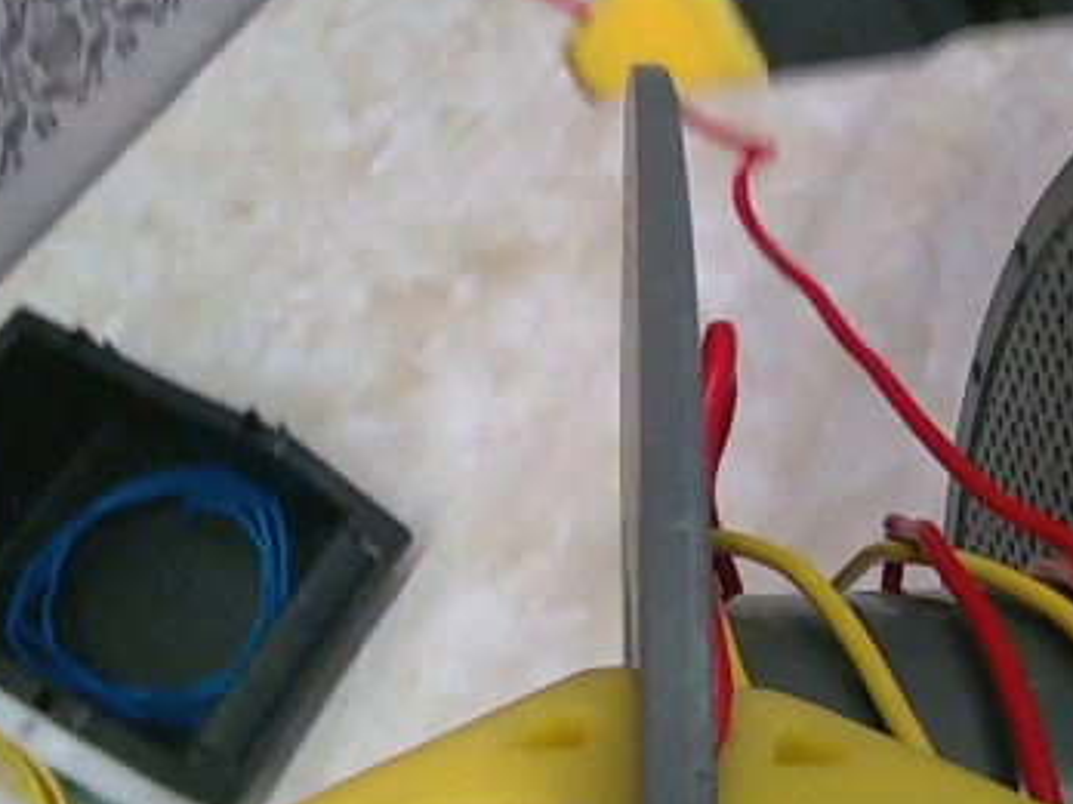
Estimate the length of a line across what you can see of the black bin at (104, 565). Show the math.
True size ~ 11.9 cm
Edges: (15, 697), (215, 401)
Size in pixels = sqrt((215 - 15)**2 + (697 - 401)**2) = 357 px
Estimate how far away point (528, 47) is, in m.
0.649
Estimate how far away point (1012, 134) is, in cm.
59.3
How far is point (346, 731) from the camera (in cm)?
46.6
